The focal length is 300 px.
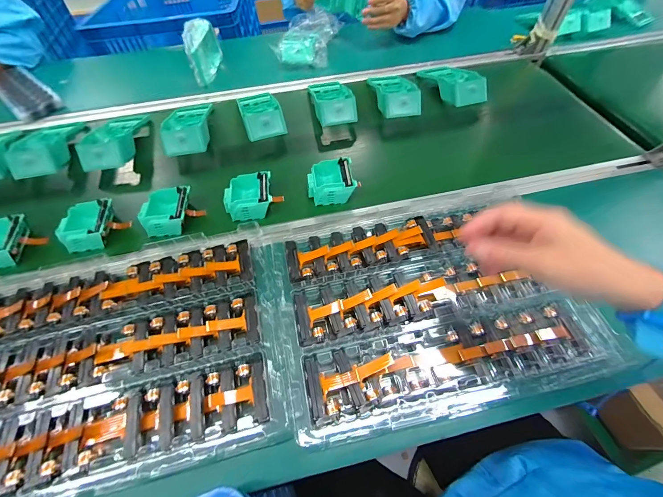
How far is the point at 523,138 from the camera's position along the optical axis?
0.94m

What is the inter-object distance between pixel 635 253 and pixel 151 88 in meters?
1.33

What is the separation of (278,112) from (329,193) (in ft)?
0.75

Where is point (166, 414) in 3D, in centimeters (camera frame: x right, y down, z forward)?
(-17.5, 17.7, 31.7)

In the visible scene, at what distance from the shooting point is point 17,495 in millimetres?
290

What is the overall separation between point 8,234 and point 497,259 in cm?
69.1

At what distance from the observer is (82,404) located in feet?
1.07

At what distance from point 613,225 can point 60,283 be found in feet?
3.45

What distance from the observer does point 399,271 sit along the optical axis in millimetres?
399

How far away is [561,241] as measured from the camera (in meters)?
0.25

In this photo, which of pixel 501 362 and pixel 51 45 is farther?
pixel 51 45

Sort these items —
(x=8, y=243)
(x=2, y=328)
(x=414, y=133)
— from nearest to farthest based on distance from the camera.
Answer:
(x=2, y=328)
(x=8, y=243)
(x=414, y=133)

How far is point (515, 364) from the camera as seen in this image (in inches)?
13.66

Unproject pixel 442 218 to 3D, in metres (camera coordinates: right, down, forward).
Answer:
(0.172, -0.046, 0.464)

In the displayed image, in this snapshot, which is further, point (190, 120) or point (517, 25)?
point (517, 25)

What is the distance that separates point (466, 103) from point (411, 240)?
42.9 cm

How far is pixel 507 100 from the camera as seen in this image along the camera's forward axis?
929 millimetres

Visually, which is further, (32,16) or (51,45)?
(51,45)

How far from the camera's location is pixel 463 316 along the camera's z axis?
1.249 feet

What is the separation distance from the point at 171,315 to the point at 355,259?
0.25m

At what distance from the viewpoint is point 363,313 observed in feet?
1.21

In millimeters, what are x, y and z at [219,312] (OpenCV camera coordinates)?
(-140, 80, 376)

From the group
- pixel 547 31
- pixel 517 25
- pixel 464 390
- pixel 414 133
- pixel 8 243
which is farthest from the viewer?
pixel 517 25
